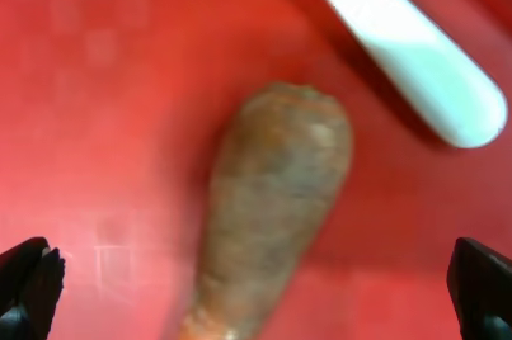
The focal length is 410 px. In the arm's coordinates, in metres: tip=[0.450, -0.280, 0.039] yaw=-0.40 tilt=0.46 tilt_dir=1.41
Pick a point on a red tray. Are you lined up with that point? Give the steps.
Red tray: pixel (1, 75)
Going straight down, the gripper lands at: (253, 252)
Gap right in the image: about -0.092 m
Gap up in the image: about 0.046 m
Image right, in the arm's axes = (cos(yaw), sin(yaw)) = (cos(-0.40), sin(-0.40)) = (0.921, -0.389)
Image up, in the arm's axes = (-sin(yaw), cos(yaw)) = (0.389, 0.921)
Move = gap right * image right + gap up * image up = -0.092 * (0.921, -0.389) + 0.046 * (0.389, 0.921) = (-0.067, 0.078) m
New position = tip + move = (0.450, -0.280) + (-0.067, 0.078) = (0.383, -0.202) m
Length of the move = sqrt((-0.067)^2 + 0.078^2) = 0.103 m
Lined up (within 0.02 m)? 0.103 >= 0.02, so no
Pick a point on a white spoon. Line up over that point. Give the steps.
White spoon: pixel (381, 31)
Going straight down, the gripper lands at: (253, 252)
Gap right in the image: about 0.034 m
Gap up in the image: about 0.058 m
Image right, in the arm's axes = (cos(yaw), sin(yaw)) = (cos(-0.40), sin(-0.40)) = (0.921, -0.389)
Image up, in the arm's axes = (-sin(yaw), cos(yaw)) = (0.389, 0.921)
Move = gap right * image right + gap up * image up = 0.034 * (0.921, -0.389) + 0.058 * (0.389, 0.921) = (0.054, 0.040) m
New position = tip + move = (0.450, -0.280) + (0.054, 0.040) = (0.504, -0.240) m
Length of the move = sqrt(0.054^2 + 0.040^2) = 0.067 m
Lined up before moving (within 0.02 m)? 0.067 >= 0.02, so no
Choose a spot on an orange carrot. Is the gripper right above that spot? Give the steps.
Orange carrot: pixel (273, 189)
Going straight down, the gripper lands at: (253, 252)
Gap right in the image: about 0.005 m
Gap up in the image: about 0.016 m
Image right, in the arm's axes = (cos(yaw), sin(yaw)) = (cos(-0.40), sin(-0.40)) = (0.921, -0.389)
Image up, in the arm's axes = (-sin(yaw), cos(yaw)) = (0.389, 0.921)
Move = gap right * image right + gap up * image up = 0.005 * (0.921, -0.389) + 0.016 * (0.389, 0.921) = (0.011, 0.013) m
New position = tip + move = (0.450, -0.280) + (0.011, 0.013) = (0.461, -0.267) m
Length of the move = sqrt(0.011^2 + 0.013^2) = 0.017 m
Lined up (within 0.02 m)? 0.017 < 0.02, so yes
